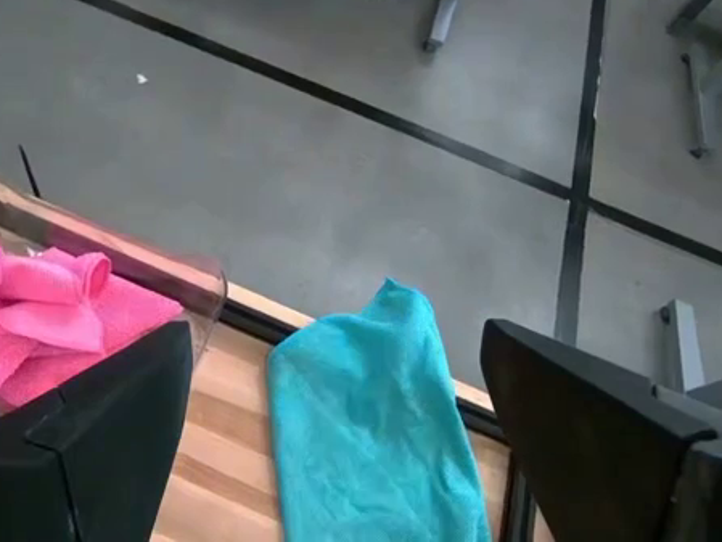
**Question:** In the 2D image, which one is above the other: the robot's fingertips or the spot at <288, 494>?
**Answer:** The robot's fingertips.

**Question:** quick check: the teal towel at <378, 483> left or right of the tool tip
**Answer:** Right.

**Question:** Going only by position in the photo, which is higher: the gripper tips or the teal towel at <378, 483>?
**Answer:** The gripper tips.

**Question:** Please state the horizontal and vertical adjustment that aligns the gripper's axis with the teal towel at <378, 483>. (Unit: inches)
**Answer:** Right by 2.5 in / down by 11.5 in.

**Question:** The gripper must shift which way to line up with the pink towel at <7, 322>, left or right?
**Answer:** Left.

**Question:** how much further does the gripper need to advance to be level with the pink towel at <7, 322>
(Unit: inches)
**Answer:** 10.1 in.

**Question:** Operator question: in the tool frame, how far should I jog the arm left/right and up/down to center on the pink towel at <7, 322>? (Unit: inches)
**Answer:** Left by 9.1 in / down by 5.2 in.

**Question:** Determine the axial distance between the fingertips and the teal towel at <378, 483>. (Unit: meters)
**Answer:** 0.261 m.

